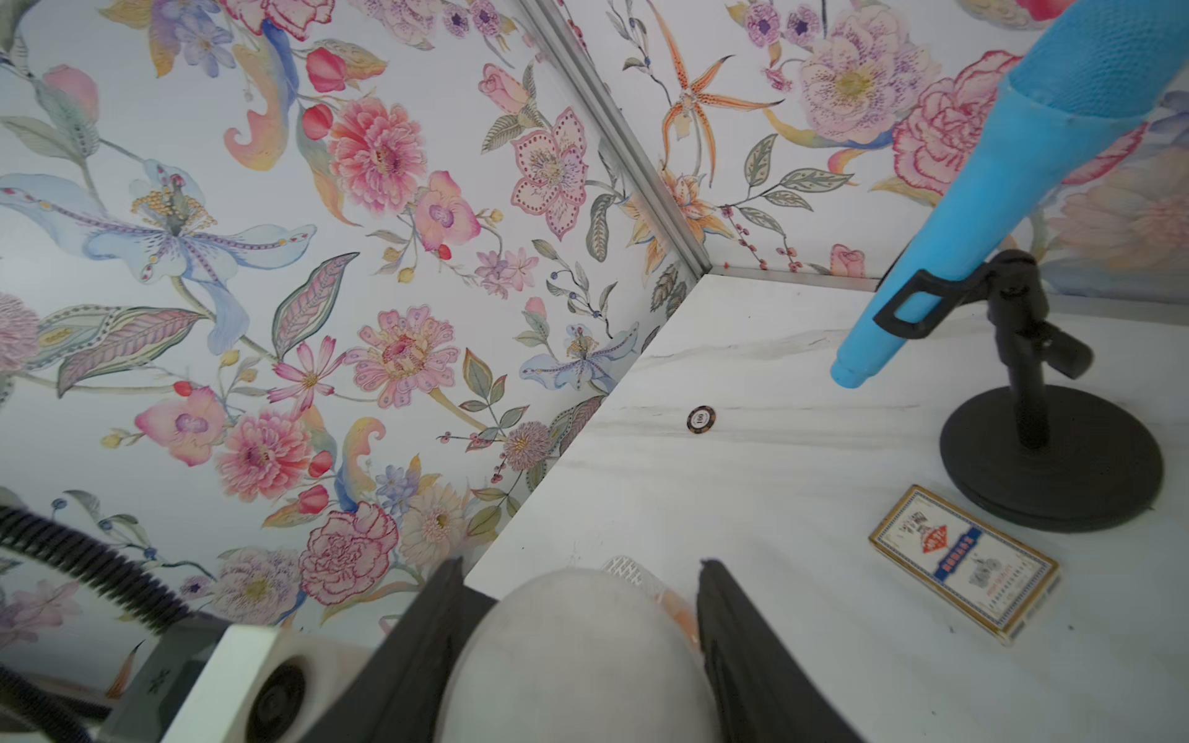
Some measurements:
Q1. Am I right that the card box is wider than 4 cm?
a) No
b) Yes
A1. b

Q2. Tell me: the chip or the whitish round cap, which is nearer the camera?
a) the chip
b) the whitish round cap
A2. b

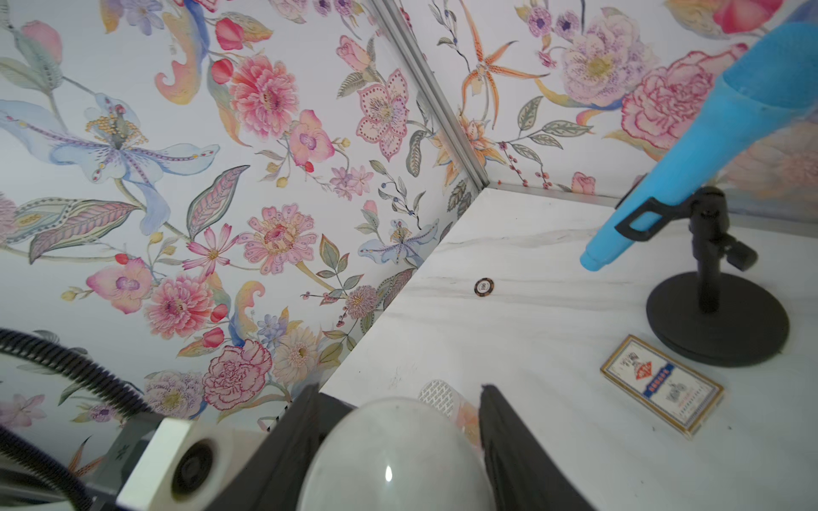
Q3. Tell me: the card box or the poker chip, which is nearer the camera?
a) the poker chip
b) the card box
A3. b

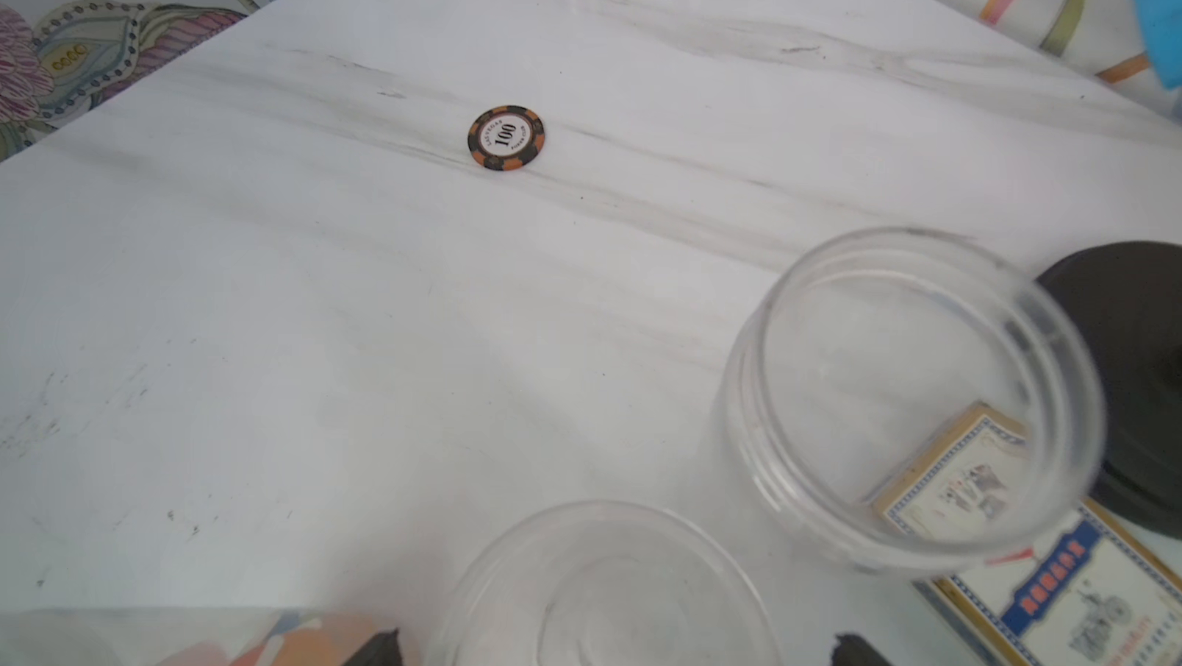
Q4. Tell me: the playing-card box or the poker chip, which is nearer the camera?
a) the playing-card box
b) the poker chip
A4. a

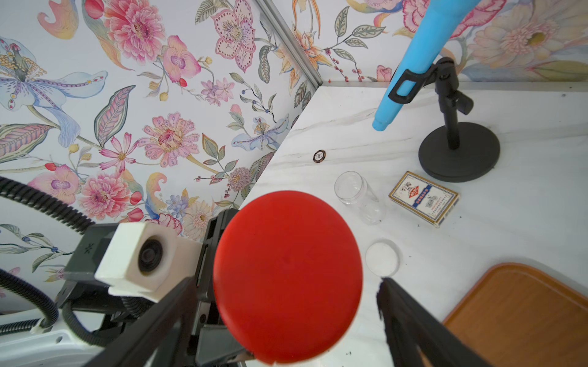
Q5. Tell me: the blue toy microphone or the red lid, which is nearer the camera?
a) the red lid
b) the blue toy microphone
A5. a

